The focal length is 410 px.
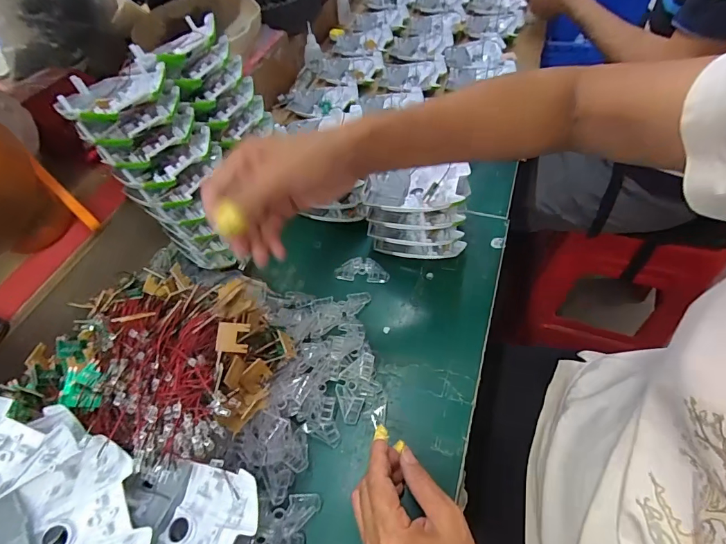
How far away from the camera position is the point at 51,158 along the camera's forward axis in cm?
50.6

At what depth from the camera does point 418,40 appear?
2.598 feet

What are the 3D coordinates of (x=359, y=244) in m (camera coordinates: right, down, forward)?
(-0.004, -0.036, 0.534)

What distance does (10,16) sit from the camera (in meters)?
0.643

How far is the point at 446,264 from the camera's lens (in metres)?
0.482

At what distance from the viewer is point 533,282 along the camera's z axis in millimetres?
977

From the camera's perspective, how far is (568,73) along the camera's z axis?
1.118ft

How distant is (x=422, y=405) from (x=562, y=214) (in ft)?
1.784

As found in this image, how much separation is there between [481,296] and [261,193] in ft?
1.112

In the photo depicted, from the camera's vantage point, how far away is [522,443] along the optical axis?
1.773ft

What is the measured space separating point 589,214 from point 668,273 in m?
0.229

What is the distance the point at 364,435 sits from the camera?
0.382 meters

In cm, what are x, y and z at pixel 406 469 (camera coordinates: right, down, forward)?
(3.5, 15.9, 32.5)

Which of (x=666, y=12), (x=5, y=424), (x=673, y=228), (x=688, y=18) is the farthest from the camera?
(x=673, y=228)

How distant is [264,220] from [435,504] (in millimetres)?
254

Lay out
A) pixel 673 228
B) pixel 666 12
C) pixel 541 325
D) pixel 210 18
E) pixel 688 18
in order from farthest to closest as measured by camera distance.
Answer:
pixel 541 325
pixel 673 228
pixel 666 12
pixel 688 18
pixel 210 18

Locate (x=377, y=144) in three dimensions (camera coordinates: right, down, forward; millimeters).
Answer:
(11, -97, 309)

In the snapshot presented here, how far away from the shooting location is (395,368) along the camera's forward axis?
0.415 metres

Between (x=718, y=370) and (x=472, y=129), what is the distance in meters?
0.241

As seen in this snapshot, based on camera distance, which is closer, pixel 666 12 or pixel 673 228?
pixel 666 12

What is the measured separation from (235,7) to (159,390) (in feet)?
2.203

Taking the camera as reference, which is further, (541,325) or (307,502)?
(541,325)

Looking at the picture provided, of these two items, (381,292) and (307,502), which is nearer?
(307,502)
